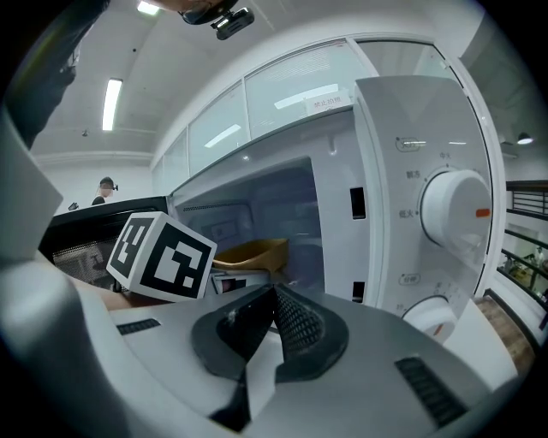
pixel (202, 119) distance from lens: 128.8 cm
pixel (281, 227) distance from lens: 42.7 cm
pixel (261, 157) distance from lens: 11.4 cm
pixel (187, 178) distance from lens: 158.1 cm
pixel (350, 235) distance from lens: 9.4 cm
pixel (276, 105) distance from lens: 85.3 cm
